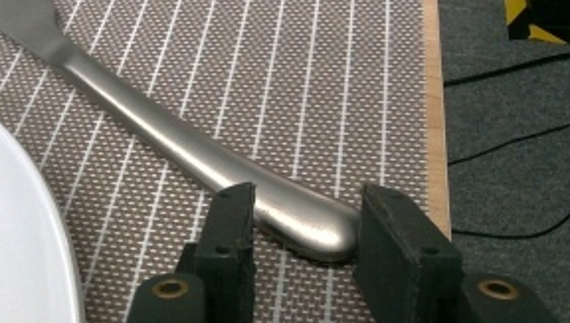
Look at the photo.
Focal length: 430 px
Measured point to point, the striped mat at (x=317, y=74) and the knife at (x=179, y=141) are 52 mm apart.
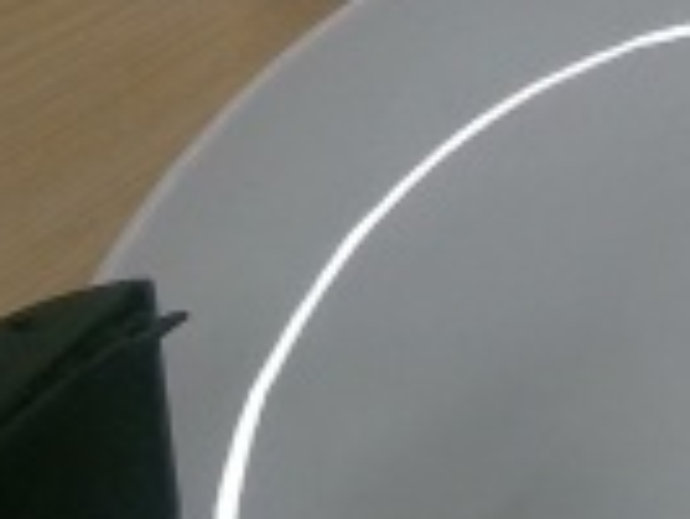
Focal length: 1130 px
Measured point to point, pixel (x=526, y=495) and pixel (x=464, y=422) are 13 mm apart.
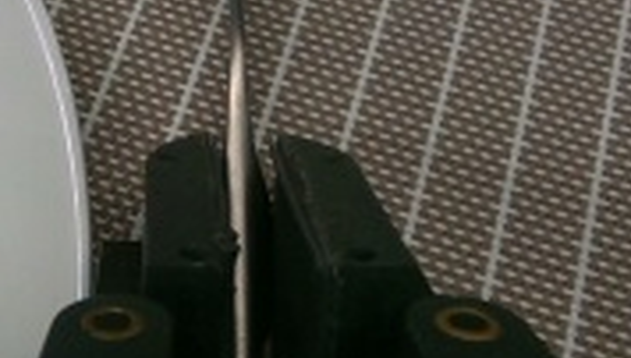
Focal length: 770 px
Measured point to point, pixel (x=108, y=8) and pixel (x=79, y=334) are 72 mm apart.
